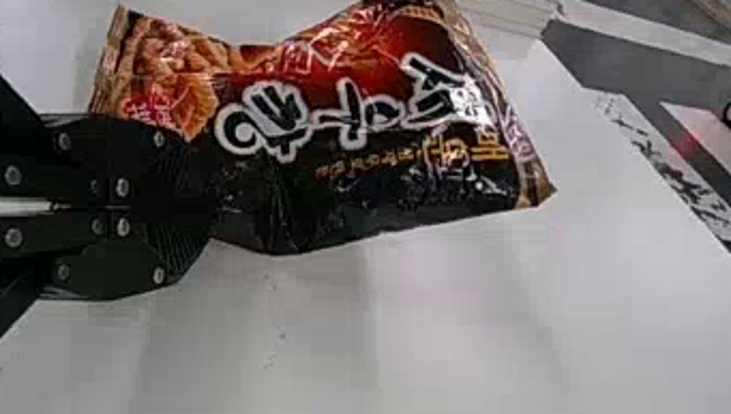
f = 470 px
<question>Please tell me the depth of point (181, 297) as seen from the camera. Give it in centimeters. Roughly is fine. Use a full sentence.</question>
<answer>Point (181, 297) appears at a camera distance of 20 cm.</answer>
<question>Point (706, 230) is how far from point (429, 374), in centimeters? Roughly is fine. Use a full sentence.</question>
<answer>From point (429, 374) to point (706, 230) it is 33 cm.</answer>
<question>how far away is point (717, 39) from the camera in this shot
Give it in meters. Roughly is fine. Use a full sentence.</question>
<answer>The camera sees point (717, 39) at a depth of 4.81 m.</answer>
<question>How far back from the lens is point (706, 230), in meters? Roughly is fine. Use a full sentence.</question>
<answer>In camera coordinates, point (706, 230) has a depth of 0.40 m.</answer>
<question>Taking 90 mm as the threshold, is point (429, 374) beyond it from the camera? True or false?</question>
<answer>True.</answer>
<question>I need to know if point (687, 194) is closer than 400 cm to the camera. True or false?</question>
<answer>True.</answer>
